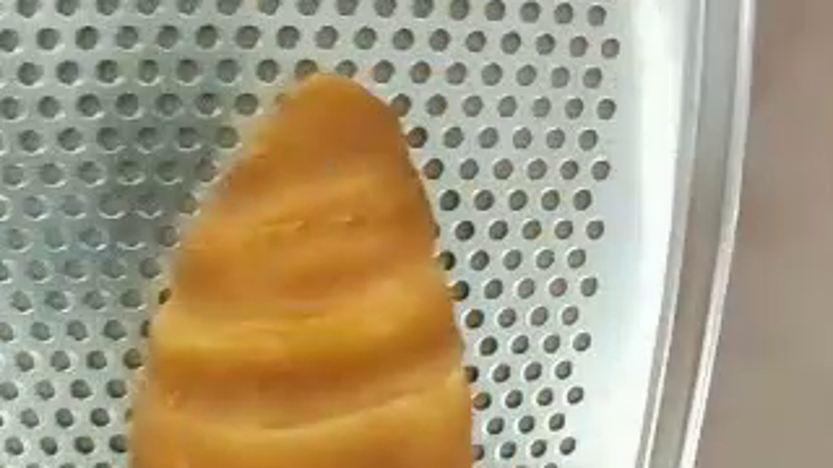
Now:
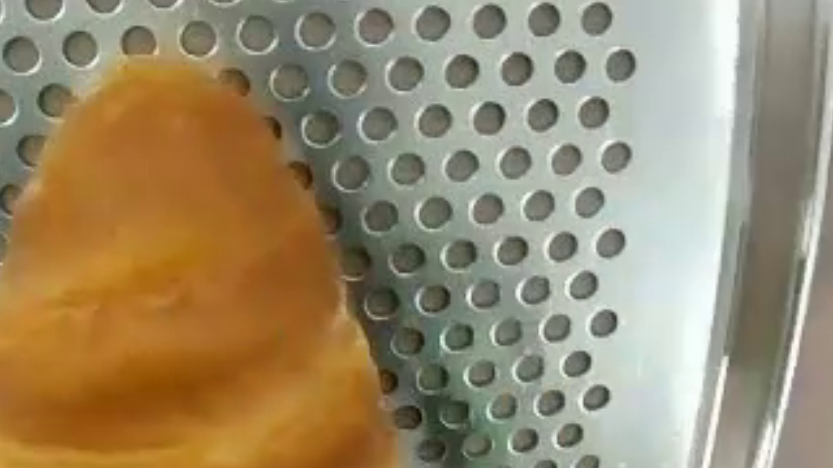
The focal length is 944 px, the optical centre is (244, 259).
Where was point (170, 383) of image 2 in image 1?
[347, 272]
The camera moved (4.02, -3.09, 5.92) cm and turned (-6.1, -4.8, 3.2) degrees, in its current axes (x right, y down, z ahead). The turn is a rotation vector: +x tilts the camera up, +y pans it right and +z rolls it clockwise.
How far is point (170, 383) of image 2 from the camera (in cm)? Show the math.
Match in image 1: (347, 272)
Lens distortion: small
Corrected for the turn = (347, 272) rotated by (6.1, 4.8, -3.2) degrees = (426, 163)
Disparity in x = 426 − 170 = 256 px
Pixels from centre = 426 − 244 = 182 px
Depth = (focal length × move right − pixels from centre × move ahead) / disparity = (944 × 4.02 − 182 × 5.92) / 256 = (3794.88 − 1077.44) / 256 = 2717.44 / 256 = 10.6 cm
